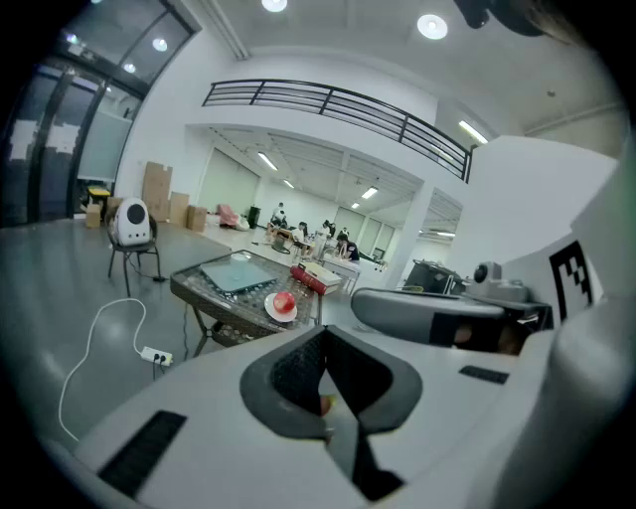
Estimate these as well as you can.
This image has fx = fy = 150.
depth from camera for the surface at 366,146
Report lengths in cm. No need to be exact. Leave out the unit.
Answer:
210
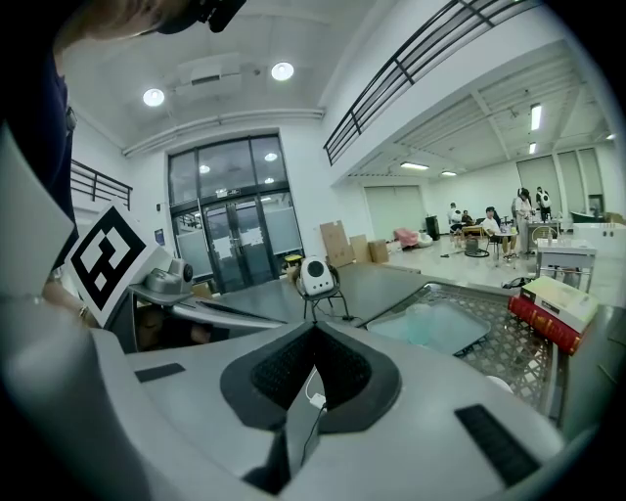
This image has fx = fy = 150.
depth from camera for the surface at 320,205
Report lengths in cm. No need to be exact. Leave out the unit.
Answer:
413
